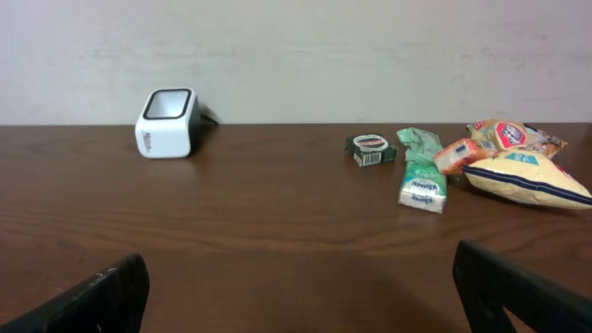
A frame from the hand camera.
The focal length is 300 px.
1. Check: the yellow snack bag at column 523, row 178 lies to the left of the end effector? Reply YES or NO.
NO
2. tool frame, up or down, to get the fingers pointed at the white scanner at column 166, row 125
down
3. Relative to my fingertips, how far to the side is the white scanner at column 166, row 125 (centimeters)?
20.3cm left
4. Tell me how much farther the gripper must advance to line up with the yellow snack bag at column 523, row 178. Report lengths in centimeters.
23.0cm
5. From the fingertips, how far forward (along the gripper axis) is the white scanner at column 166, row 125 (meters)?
0.385m
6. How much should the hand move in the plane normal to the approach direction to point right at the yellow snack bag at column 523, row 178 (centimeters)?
25.8cm right, 8.2cm down
